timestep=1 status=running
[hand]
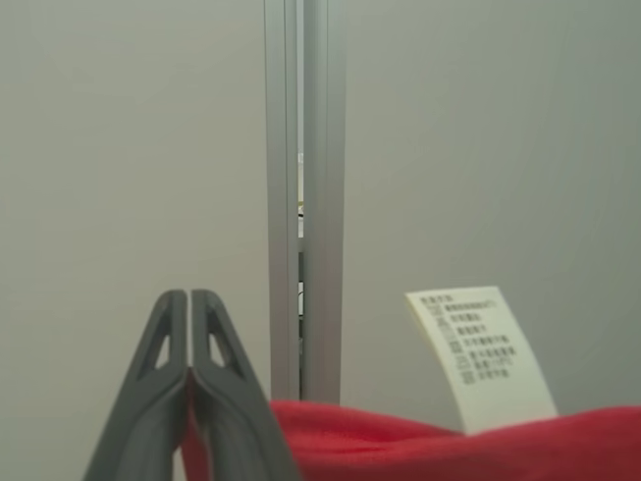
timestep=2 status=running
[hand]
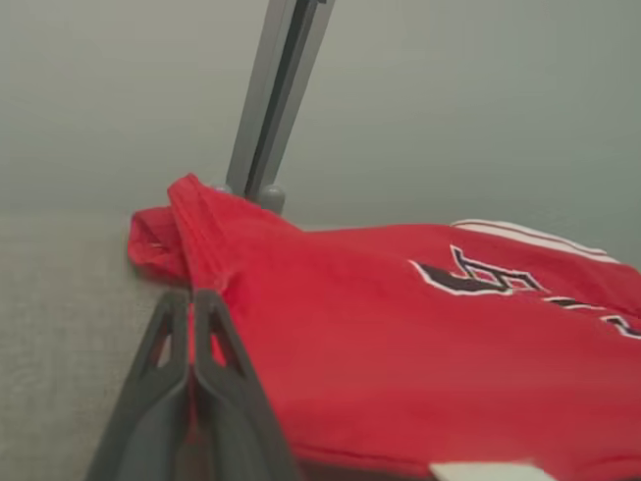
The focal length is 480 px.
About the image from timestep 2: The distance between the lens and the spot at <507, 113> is 0.712 m.
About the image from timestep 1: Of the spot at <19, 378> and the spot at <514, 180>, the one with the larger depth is the spot at <514, 180>.
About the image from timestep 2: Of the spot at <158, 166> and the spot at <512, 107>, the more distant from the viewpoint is the spot at <512, 107>.
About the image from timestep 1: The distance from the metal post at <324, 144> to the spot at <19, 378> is 0.361 m.
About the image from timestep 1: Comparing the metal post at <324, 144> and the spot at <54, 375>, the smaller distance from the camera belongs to the spot at <54, 375>.
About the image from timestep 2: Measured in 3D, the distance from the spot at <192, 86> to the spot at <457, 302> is 0.397 m.
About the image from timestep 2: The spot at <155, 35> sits 0.488 m from the camera.
